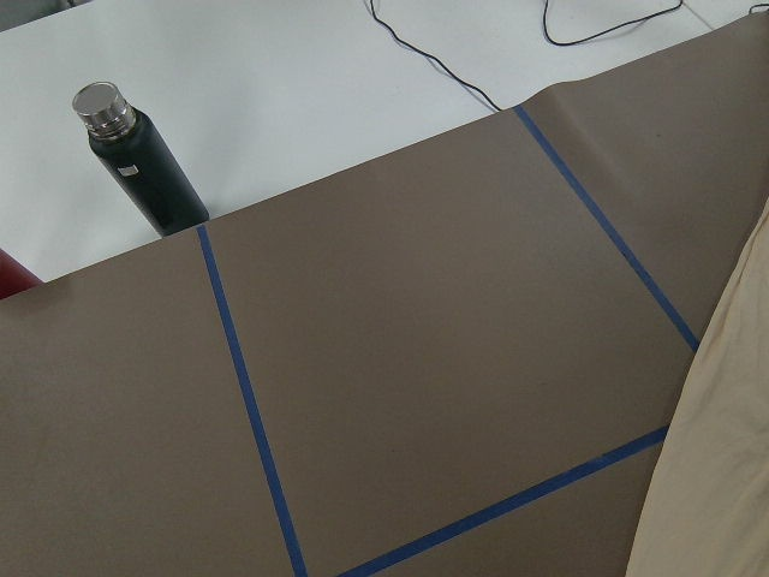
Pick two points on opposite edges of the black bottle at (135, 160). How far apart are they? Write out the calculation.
Physical span ≈ 6.5 cm
Edge pixels: (113, 175), (163, 142)
Span in the image = √((163 - 113)² + (175 - 142)²) = 60 px
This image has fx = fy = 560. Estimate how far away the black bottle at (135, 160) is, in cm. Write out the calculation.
Distance = focal length × physical span / span in the image = 560 × 6.5 / 60 = 60.7 cm
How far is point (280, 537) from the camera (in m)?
0.47
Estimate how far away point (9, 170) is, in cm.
84.2
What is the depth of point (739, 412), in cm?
48.2
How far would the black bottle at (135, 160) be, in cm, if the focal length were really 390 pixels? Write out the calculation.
Distance = focal length × physical span / span in the image = 390 × 6.5 / 60 = 42.2 cm
